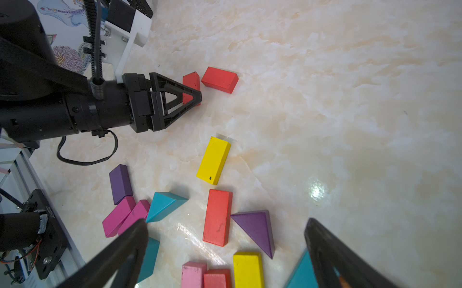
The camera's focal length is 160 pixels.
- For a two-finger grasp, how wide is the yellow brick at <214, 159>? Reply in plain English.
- I'd put it at 0.032 metres.
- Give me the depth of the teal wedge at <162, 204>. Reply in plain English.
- Approximately 0.227 metres.
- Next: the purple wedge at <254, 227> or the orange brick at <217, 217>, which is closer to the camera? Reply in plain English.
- The purple wedge, by the look of it.
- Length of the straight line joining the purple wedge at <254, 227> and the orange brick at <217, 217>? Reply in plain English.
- That's roughly 0.053 metres.
